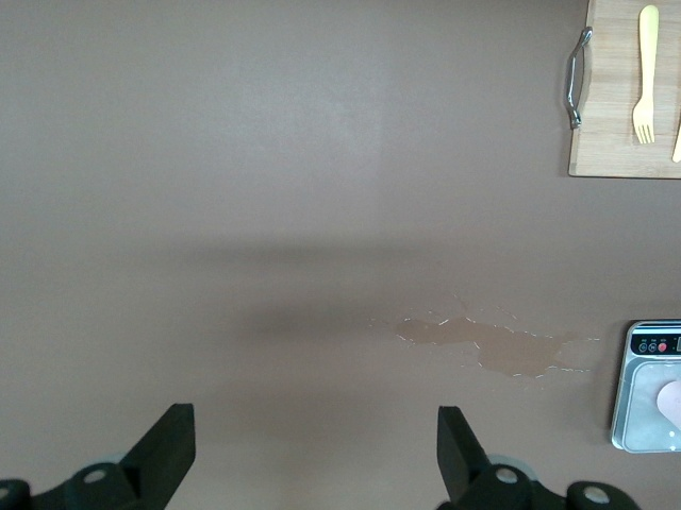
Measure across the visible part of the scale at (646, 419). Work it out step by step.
Actual span ≈ 19.6 cm
Edges: (646, 321), (646, 452)
Span in pixels = 452 - 321 = 131 px
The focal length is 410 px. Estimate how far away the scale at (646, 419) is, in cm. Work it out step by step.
Distance = focal length * actual span / span in pixels = 410 * 19.6 / 131 = 61.3 cm
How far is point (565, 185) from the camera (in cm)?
54.0
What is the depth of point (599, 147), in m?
0.53
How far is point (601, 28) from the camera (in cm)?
50.2
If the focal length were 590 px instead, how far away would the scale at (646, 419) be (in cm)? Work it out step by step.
Distance = focal length * actual span / span in pixels = 590 * 19.6 / 131 = 88.3 cm
